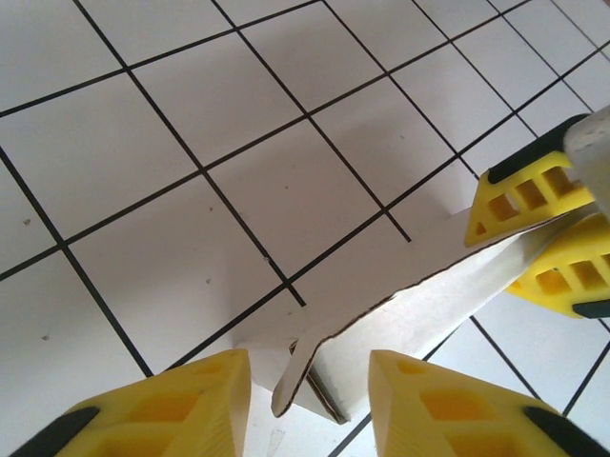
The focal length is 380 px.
**What is the distance between the camera and the spot at x=68, y=404 (m)? Leave out the unit.**
0.202

**What is the distance between the camera and the spot at x=514, y=419 (m)? Leave out the unit.**
0.060

**What is the distance between the camera and the spot at x=311, y=82 (m)? Leave out the unit.**
0.323

**What is the distance between the camera and the spot at x=477, y=20 (m)? Leave out the unit.**
0.415

